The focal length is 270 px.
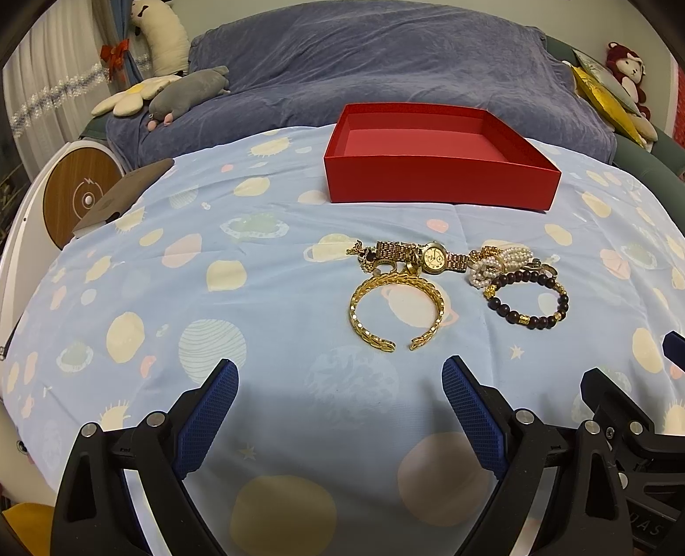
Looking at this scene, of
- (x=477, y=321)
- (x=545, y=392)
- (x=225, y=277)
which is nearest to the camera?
(x=545, y=392)

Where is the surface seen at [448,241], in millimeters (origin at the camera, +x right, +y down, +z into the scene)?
(86, -30, 207)

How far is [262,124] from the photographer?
795 millimetres

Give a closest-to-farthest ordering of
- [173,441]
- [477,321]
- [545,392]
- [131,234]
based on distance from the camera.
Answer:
[173,441] < [545,392] < [477,321] < [131,234]

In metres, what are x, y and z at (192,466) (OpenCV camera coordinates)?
(-0.046, 0.058, 0.059)

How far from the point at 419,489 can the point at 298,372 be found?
9.1cm

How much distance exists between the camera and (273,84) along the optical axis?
38.06 inches

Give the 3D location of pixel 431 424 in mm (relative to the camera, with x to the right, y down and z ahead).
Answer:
(45, 73, 117)

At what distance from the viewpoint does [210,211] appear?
0.903ft

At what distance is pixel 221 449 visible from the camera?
0.11 meters

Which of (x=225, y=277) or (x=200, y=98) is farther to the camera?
(x=200, y=98)

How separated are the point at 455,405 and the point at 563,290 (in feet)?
0.48

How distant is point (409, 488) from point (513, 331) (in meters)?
0.11

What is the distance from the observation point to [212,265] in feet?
0.70

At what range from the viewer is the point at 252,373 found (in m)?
0.15

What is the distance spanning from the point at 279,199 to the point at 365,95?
0.70 m

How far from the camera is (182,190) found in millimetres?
322

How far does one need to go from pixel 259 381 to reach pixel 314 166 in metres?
0.27

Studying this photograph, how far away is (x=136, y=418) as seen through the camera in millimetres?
121

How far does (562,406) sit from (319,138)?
44.4cm

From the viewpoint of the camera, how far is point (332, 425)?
12.3cm

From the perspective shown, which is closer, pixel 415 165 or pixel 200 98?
pixel 415 165

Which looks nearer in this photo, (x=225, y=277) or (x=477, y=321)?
(x=477, y=321)
